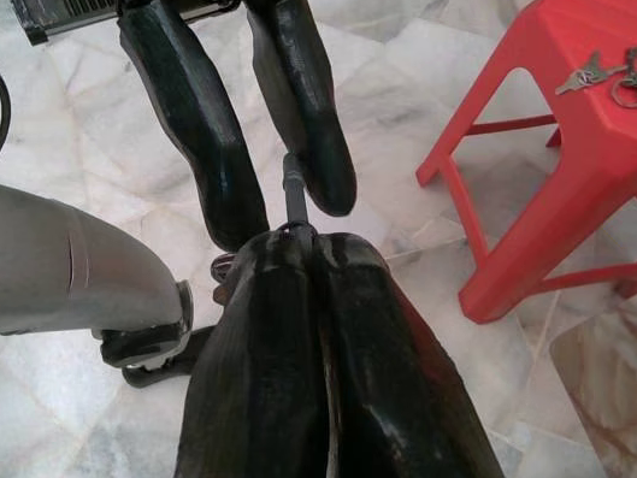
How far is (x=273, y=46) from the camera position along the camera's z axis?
5.30 inches

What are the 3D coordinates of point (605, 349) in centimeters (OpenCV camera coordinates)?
(29.9, 11.5, 52.4)

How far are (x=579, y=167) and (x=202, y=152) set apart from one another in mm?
562

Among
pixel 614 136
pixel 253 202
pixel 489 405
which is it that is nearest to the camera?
pixel 253 202

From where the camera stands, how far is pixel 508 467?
777 millimetres

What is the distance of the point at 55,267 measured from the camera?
296mm

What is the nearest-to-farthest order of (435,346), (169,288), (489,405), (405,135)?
(435,346) → (169,288) → (489,405) → (405,135)

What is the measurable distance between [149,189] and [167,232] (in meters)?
0.11

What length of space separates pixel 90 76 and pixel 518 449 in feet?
3.79

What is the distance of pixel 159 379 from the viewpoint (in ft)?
2.55

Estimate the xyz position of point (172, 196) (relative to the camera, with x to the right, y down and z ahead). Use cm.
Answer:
(-29.4, -8.5, 96.0)

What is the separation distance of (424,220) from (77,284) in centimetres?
73.8

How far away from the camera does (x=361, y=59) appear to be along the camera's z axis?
1.13 meters

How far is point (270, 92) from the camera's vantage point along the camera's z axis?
14.6 cm

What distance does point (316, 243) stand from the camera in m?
0.09

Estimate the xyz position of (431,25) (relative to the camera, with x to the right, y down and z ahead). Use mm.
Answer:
(273, -518, 1174)

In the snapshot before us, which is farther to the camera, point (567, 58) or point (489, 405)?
point (489, 405)

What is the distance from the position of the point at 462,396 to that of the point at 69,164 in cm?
109.4

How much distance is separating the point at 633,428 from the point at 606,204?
0.808 ft

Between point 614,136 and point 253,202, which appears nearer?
point 253,202

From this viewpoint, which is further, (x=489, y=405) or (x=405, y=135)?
(x=405, y=135)

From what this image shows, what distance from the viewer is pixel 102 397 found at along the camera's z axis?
2.541ft

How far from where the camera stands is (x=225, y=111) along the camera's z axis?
117 millimetres
